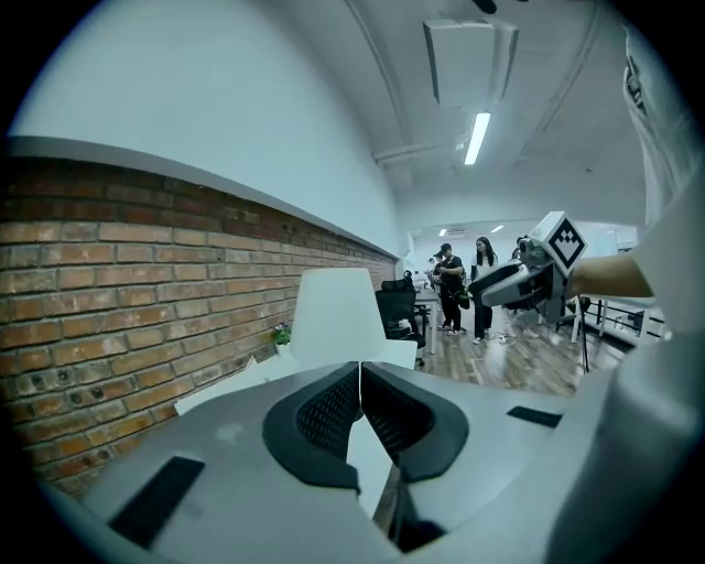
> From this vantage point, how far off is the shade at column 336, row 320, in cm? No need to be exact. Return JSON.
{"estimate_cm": 30}
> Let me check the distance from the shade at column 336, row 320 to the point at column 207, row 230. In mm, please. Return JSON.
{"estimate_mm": 563}
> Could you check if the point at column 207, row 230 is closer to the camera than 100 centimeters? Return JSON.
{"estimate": true}
